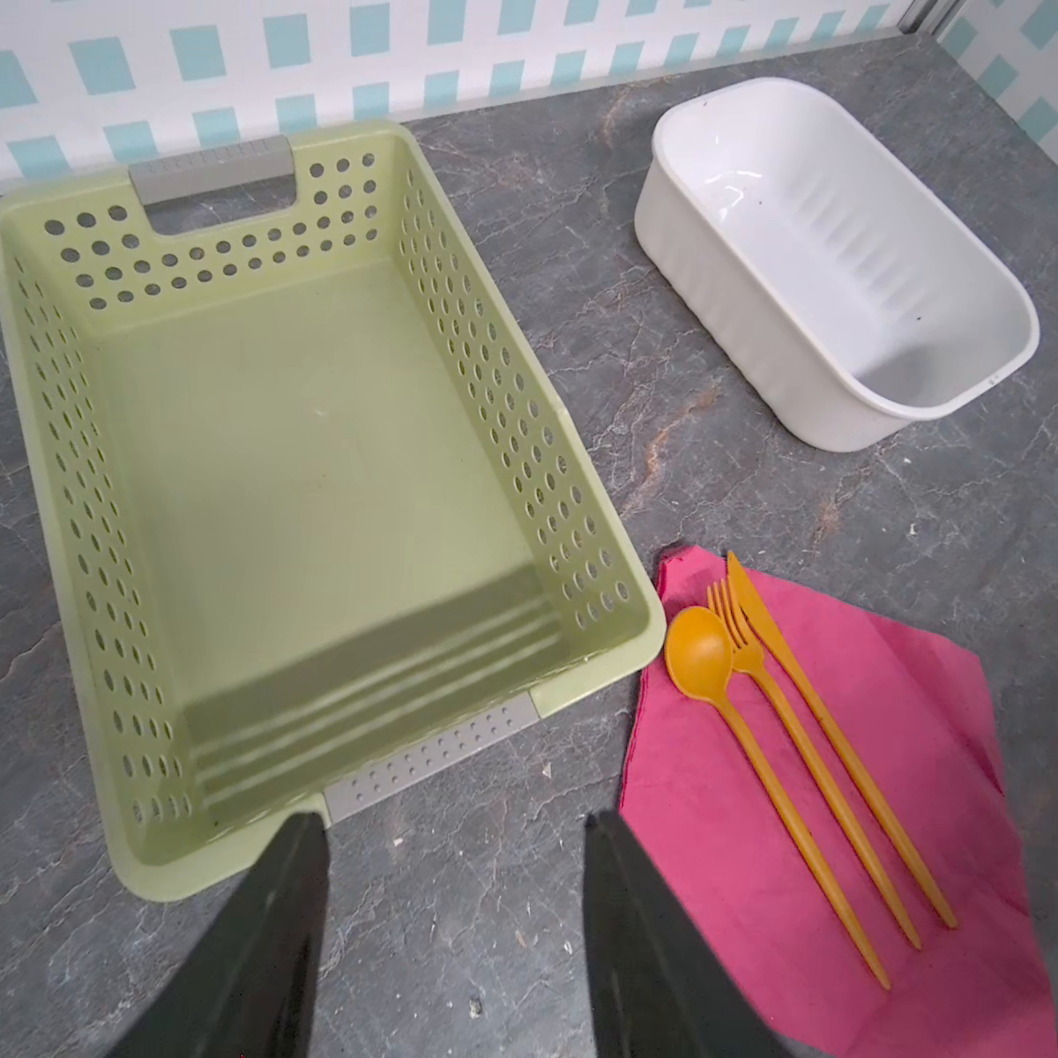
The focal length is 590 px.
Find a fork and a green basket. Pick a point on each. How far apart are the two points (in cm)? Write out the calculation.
Fork: pixel (750, 655), depth ≈ 31.8 cm
Green basket: pixel (350, 578), depth ≈ 31.0 cm
Gap across the image ≈ 21.7 cm
Depth gap = 31.8 - 31.0 = 0.8 cm
Straight-line distance = √(gap across the image² + depth gap²) = √(21.7² + 0.8²) = 21.7 cm
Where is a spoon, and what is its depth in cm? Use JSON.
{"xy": [697, 641], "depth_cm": 30.5}
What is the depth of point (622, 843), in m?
0.084
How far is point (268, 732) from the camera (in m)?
0.278
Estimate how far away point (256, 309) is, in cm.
36.3
